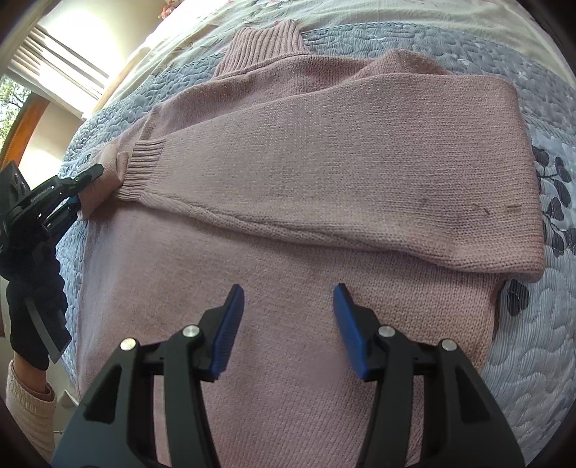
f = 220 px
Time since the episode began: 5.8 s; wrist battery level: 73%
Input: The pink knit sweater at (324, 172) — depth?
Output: 5.3 inches
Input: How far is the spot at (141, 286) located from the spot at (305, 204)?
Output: 6.7 inches
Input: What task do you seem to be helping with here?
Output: A piece of clothing seems to be getting folded on a bed.
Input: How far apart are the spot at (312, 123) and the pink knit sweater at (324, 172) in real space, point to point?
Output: 1.8 inches
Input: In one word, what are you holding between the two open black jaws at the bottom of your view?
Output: Nothing
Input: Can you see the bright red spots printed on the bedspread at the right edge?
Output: The spots on the bedspread there are dark, not bright red.
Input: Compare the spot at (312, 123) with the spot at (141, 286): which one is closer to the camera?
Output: the spot at (312, 123)
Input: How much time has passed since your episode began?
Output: 5.8 s have passed since the episode began.
